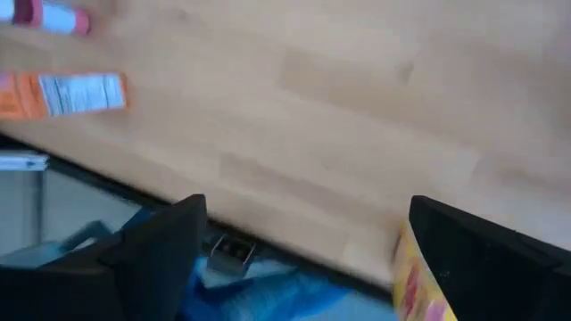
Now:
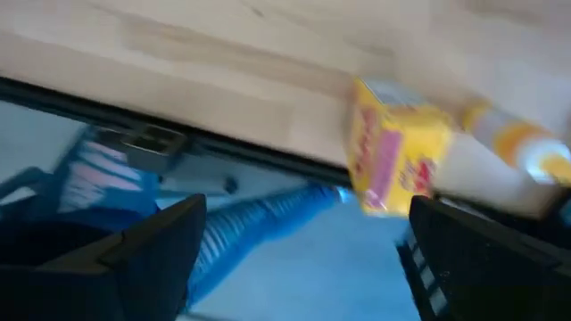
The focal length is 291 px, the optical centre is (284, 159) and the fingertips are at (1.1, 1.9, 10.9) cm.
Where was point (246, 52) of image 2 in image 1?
[313, 188]
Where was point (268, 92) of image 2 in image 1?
[328, 219]
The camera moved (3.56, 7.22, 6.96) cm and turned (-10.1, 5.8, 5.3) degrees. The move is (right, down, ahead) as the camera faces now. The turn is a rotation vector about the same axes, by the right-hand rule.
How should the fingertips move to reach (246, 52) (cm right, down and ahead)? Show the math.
Same point in image 1: (313, 188)
Lens distortion: small
With the camera's turn undone = (313, 188) rotated by (10.1, -5.8, -5.3) degrees = (284, 135)
Disparity in y = 135 - 52 = 83 px
Pixels from centre = 135 - 159 = -24 px
Depth = (focal length · move down - pixels from centre · move ahead) / disparity = (291 · 7.22 - (-24) · 6.96) / 83 = (2101.02 - (-167.04)) / 83 = 2268.06 / 83 = 27.3 cm
Right of the camera = (x - centre x) · depth / focal length = (246 - 284) · 27.3 / 291 = -3.6 cm
Down from the camera = (y - centre y) · depth / focal length = (52 - 159) · 27.3 / 291 = -10.0 cm
From the fingertips = (right, down, depth) - fingertips = (-3.6, -10.0, 27.3) - (1.1, 1.9, 10.9) = (-4.7, -11.9, 16.4) cm
Would closing now pinch that exact spot? no
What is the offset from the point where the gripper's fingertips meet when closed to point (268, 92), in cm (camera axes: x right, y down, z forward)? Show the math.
Same point in image 1: (328, 219)
Lens distortion: small
With the camera's turn undone = (328, 219) rotated by (10.1, -5.8, -5.3) degrees = (300, 164)
Disparity in y = 164 - 92 = 72 px
Pixels from centre = 164 - 159 = 5 px
Depth = (focal length · move down - pixels from centre · move ahead) / disparity = (291 · 7.22 - 5 · 6.96) / 72 = (2101.02 - 34.8) / 72 = 2066.22 / 72 = 28.7 cm
Right of the camera = (x - centre x) · depth / focal length = (268 - 284) · 28.7 / 291 = -1.6 cm
Down from the camera = (y - centre y) · depth / focal length = (92 - 159) · 28.7 / 291 = -6.6 cm
From the fingertips = (right, down, depth) - fingertips = (-1.6, -6.6, 28.7) - (1.1, 1.9, 10.9) = (-2.7, -8.5, 17.8) cm
Would closing now pinch that exact spot? no
